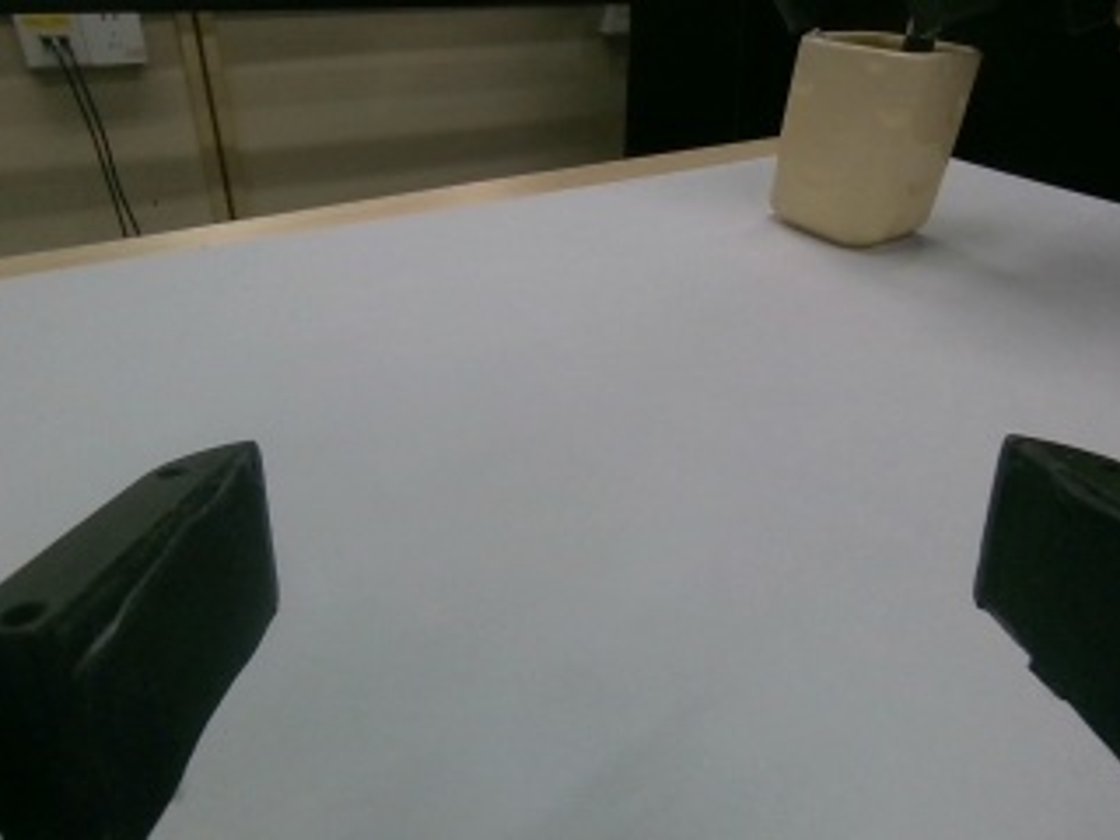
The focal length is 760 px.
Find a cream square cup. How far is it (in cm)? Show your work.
Pixel: (876, 99)
Edge pixels: (784, 120), (951, 155)
Size in pixels = √((951 - 784)² + (155 - 120)²) = 171 px
Real size ≈ 9.9 cm
Depth = focal length · real size / size in pixels = 760 · 9.9 / 171 = 44.0 cm
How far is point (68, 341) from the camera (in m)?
0.323
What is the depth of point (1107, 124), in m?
0.912
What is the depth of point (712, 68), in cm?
140.9
